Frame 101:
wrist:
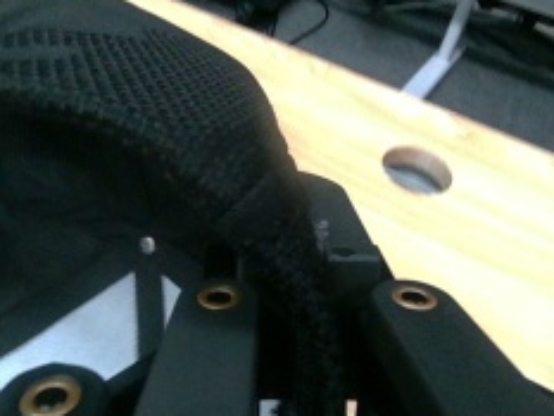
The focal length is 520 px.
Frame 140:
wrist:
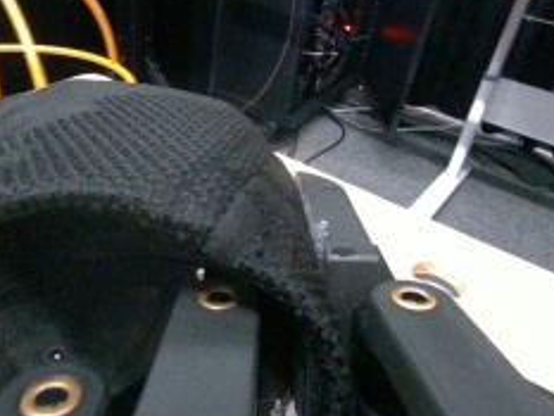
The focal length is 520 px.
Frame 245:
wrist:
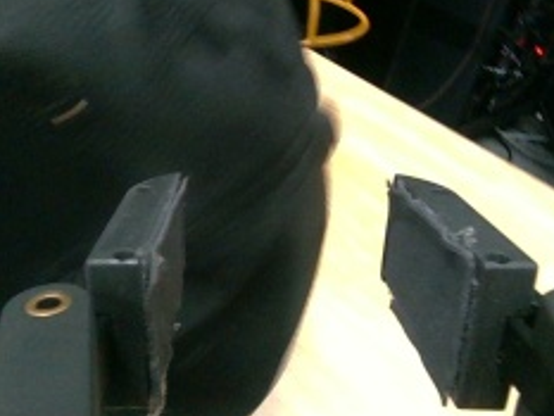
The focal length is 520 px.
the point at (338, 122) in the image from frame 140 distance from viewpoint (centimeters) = 213
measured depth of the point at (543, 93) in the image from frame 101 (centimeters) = 167
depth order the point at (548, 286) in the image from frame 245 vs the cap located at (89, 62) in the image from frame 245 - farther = point at (548, 286) in the image from frame 245
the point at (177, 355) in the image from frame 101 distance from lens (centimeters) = 6
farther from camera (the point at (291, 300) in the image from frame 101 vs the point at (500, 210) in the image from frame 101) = point at (500, 210) in the image from frame 101
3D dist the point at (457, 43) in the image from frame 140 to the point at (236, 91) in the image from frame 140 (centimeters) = 84
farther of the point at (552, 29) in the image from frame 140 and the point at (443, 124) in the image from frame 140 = point at (443, 124) in the image from frame 140
